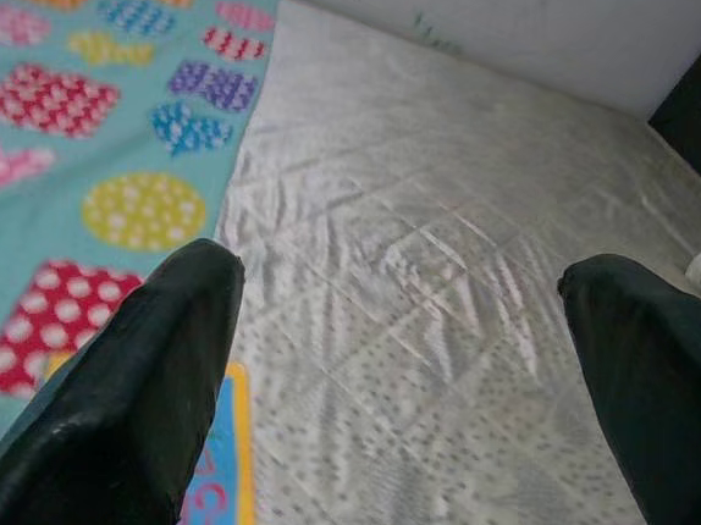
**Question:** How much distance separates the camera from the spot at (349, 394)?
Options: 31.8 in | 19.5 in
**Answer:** 19.5 in

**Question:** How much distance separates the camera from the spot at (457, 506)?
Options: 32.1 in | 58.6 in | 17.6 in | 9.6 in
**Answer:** 17.6 in

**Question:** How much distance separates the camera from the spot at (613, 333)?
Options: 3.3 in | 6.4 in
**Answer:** 3.3 in

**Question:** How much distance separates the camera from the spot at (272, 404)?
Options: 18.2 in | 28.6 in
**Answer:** 18.2 in

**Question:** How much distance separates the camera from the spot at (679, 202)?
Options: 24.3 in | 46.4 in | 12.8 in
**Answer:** 46.4 in

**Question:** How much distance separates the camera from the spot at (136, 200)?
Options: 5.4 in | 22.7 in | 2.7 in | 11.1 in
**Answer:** 22.7 in

